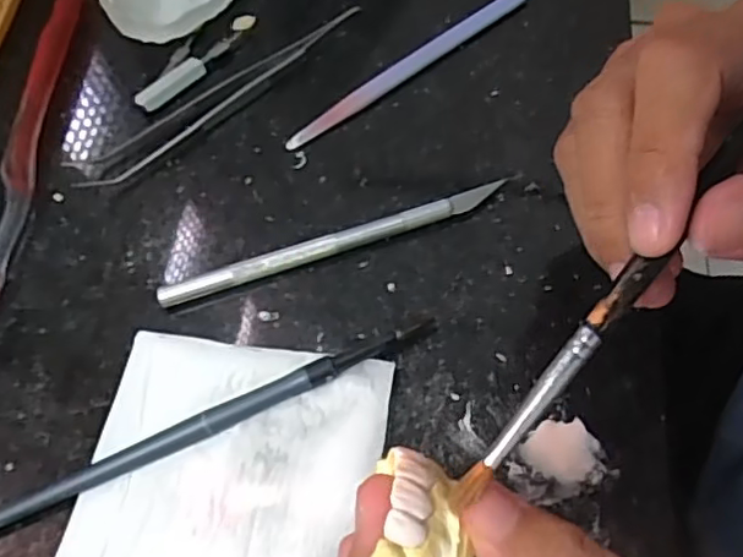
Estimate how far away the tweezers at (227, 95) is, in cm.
31.8
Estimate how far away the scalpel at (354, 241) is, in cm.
28.1
